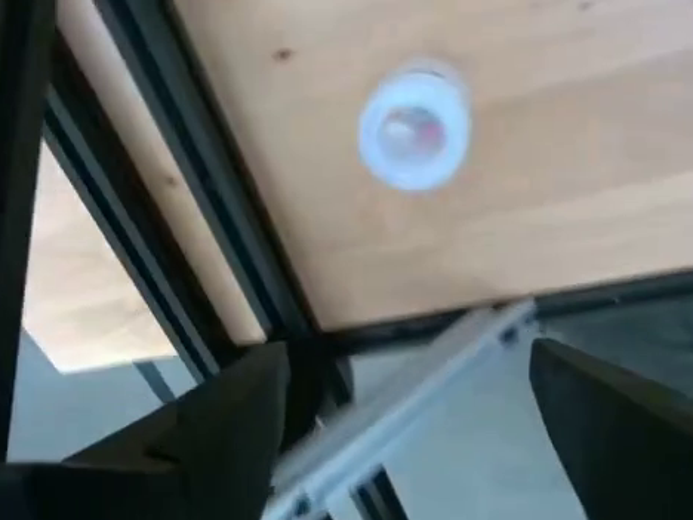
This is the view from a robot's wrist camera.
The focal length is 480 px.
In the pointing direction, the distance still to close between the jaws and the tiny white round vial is 5.4 cm.
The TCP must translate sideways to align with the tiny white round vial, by 0.5 cm right.
